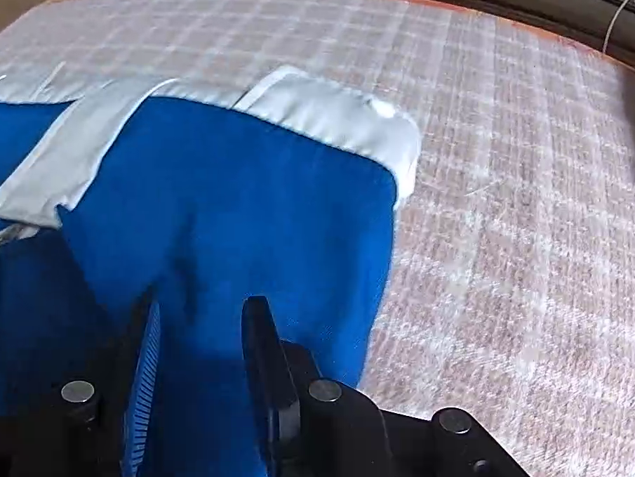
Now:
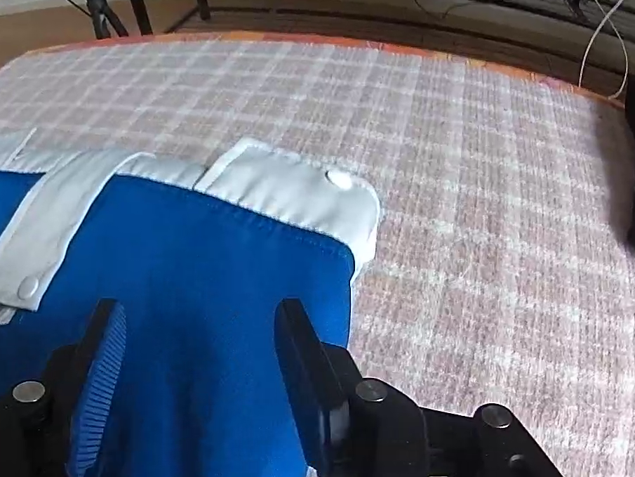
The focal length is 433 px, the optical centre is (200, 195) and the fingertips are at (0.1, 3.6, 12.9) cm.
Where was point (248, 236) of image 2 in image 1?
[289, 156]
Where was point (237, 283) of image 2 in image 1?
[280, 200]
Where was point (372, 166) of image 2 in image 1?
[406, 108]
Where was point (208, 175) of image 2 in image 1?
[247, 97]
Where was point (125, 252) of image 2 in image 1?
[161, 168]
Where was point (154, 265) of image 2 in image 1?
[193, 181]
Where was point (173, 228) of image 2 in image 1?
[211, 145]
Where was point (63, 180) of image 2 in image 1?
[94, 105]
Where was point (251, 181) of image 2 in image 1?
[292, 104]
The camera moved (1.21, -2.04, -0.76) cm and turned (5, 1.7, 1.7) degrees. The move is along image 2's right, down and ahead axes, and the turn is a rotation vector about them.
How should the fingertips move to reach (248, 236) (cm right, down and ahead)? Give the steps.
Same point in image 1: (289, 156)
Lens distortion: small
Without the rotation = (289, 156) rotated by (-5, -1.7, -1.7) degrees = (275, 192)
Shift in y = 192 - 236 = -44 px
Pixels from centre = 192 - 195 = -3 px
Depth = (focal length * move down - pixels from centre * move ahead) / shift = (433 * (-2.04) - (-3) * (-0.76)) / (-44) = (-883.32 - 2.28) / (-44) = -885.6 / (-44) = 20.1 cm
Right of the camera = (x - centre x) * depth / focal length = (248 - 200) * 20.1 / 433 = 2.2 cm
Down from the camera = (y - centre y) * depth / focal length = (236 - 195) * 20.1 / 433 = 1.9 cm
From the fingertips = (right, down, depth) - fingertips = (2.2, 1.9, 20.1) - (0.1, 3.6, 12.9) = (2.1, -1.7, 7.2) cm
Between the fingers? no
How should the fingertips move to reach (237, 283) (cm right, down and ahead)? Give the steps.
Same point in image 1: (280, 200)
Lens distortion: small
Without the rotation = (280, 200) rotated by (-5, -1.7, -1.7) degrees = (268, 236)
Shift in y = 236 - 283 = -47 px
Pixels from centre = 236 - 195 = 41 px
Depth = (focal length * move down - pixels from centre * move ahead) / shift = (433 * (-2.04) - 41 * (-0.76)) / (-47) = (-883.32 - (-31.16)) / (-47) = -852.16 / (-47) = 18.1 cm
Right of the camera = (x - centre x) * depth / focal length = (237 - 200) * 18.1 / 433 = 1.5 cm
Down from the camera = (y - centre y) * depth / focal length = (283 - 195) * 18.1 / 433 = 3.7 cm
From the fingertips = (right, down, depth) - fingertips = (1.5, 3.7, 18.1) - (0.1, 3.6, 12.9) = (1.4, 0.1, 5.2) cm
Between the fingers? no
